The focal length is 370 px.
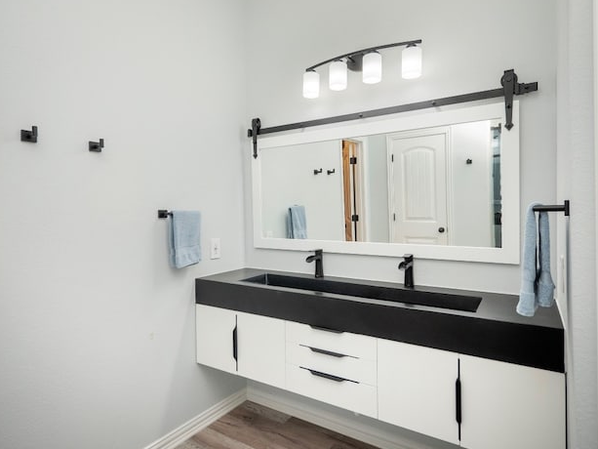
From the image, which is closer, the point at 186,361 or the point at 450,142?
the point at 450,142

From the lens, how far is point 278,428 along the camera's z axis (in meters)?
2.19

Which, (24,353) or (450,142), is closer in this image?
(24,353)

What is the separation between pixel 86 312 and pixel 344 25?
6.55 feet

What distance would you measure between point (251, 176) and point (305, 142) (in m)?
0.45

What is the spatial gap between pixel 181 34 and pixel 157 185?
2.88ft

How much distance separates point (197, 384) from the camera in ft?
7.12

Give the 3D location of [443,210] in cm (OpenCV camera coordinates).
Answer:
(72, -7, 182)

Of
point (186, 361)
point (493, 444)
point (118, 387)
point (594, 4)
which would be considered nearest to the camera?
point (594, 4)

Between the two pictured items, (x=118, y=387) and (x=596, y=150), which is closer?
(x=596, y=150)

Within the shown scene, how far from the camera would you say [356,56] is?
1.94 m

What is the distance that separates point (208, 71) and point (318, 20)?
0.73 m

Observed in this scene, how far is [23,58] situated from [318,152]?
1.45 meters

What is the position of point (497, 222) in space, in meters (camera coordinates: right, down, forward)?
(0.91, -0.01, 1.68)

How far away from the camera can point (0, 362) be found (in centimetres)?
137

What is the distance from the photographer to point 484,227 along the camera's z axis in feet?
5.62

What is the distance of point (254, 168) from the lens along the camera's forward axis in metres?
2.43

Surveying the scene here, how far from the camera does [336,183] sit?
86.0 inches

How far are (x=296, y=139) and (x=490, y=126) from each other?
1.08 metres

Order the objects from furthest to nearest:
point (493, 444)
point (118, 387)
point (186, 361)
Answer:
point (186, 361), point (118, 387), point (493, 444)

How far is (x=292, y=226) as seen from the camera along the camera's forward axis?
7.65 feet

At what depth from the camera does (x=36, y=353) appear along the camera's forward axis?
1.47 m

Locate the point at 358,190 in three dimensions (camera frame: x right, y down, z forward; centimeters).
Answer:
(34, -19, 209)
